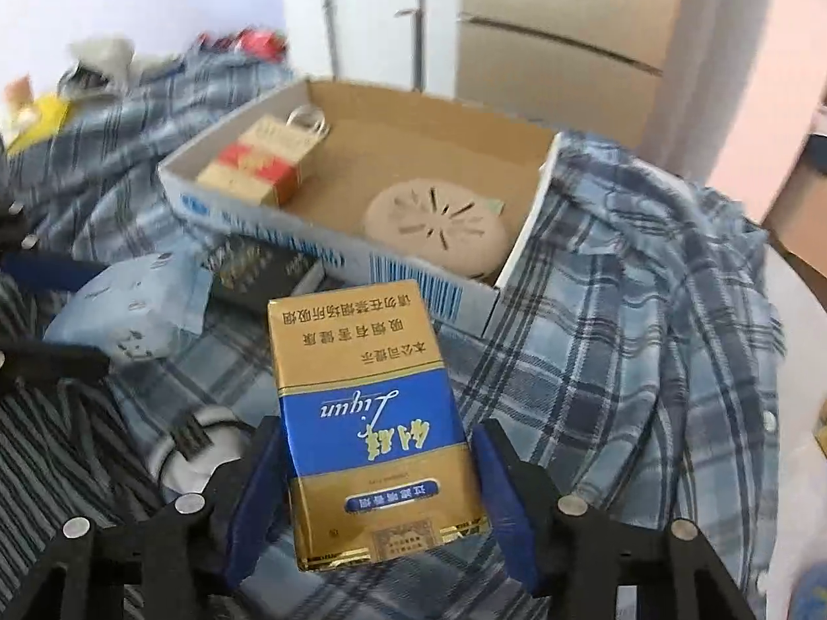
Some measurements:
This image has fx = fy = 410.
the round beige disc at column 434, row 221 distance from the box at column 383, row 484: 15.8cm
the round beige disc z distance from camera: 22.2cm
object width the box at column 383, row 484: 5.0cm
